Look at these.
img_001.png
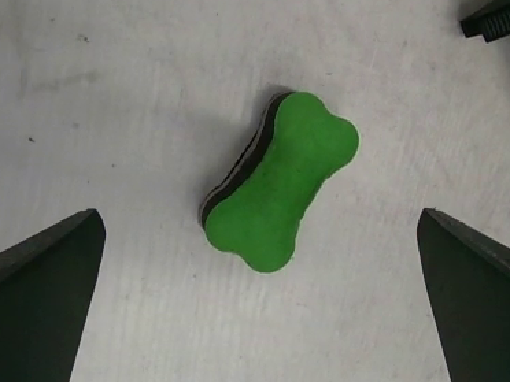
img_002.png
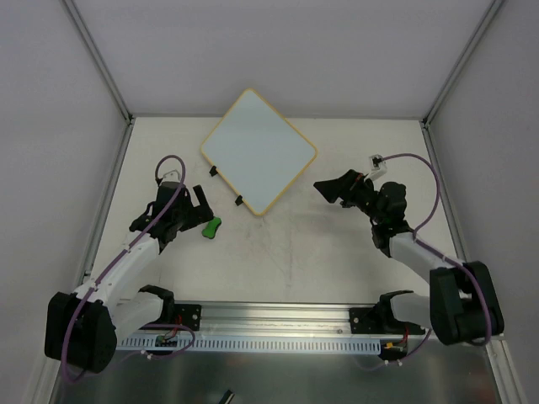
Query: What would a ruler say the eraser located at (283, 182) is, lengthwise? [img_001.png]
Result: About 68 mm
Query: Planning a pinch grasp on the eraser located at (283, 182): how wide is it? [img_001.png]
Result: About 35 mm
